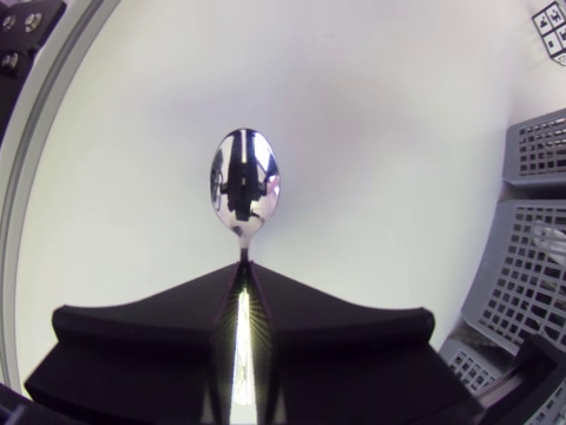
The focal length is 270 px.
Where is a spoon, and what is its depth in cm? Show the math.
Location: (243, 165)
Edge pixels: (211, 195), (278, 195)
Size in the image = 278 - 211 = 67 px
Real size ≈ 2.7 cm
Distance = focal length × real size / size in the image = 270 × 2.7 / 67 = 10.9 cm
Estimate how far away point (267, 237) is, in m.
0.137
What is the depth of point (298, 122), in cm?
13.6
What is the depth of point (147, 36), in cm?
14.1
